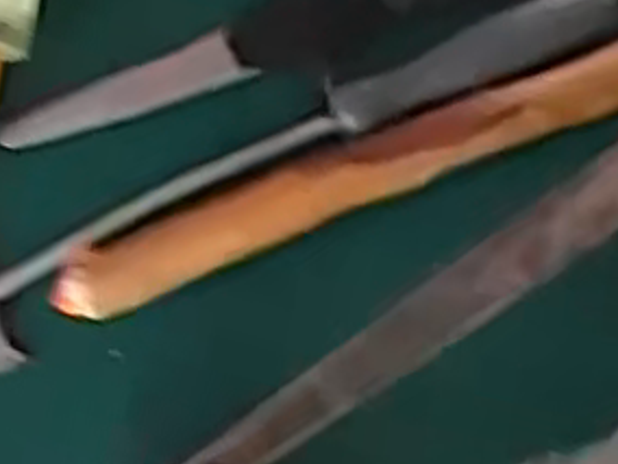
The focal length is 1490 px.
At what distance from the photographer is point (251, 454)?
1.613ft

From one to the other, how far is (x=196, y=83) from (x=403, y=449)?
0.20 m

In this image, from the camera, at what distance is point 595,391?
24.58 inches

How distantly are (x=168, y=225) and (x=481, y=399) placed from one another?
19.6cm

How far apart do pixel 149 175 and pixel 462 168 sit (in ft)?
0.36

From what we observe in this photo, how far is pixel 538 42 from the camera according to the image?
514 mm

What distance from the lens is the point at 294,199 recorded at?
1.630 feet

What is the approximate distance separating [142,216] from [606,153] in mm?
159

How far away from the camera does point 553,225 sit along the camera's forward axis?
0.51m

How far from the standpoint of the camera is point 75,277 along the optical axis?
487mm

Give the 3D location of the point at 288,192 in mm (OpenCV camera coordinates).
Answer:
(-7, -13, 497)

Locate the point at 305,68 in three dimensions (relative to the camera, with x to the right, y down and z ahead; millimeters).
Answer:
(-1, -59, 535)

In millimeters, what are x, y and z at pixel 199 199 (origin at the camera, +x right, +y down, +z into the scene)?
(-37, -11, 498)

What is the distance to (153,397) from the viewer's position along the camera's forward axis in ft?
1.64

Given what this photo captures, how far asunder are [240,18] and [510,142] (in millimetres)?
105

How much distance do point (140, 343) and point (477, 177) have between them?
12.6 centimetres

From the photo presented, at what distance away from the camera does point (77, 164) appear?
0.52 m

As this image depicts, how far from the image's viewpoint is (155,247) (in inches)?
19.36
